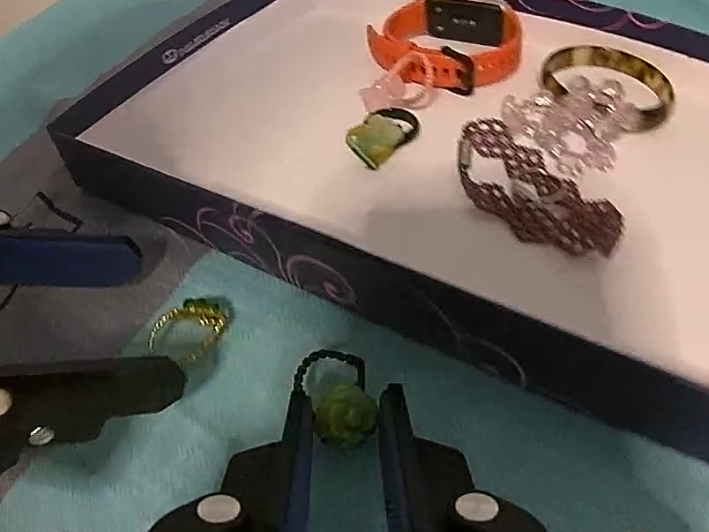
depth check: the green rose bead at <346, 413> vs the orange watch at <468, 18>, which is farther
The orange watch is more distant.
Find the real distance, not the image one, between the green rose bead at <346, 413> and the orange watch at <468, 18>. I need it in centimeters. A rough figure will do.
Around 20 cm.
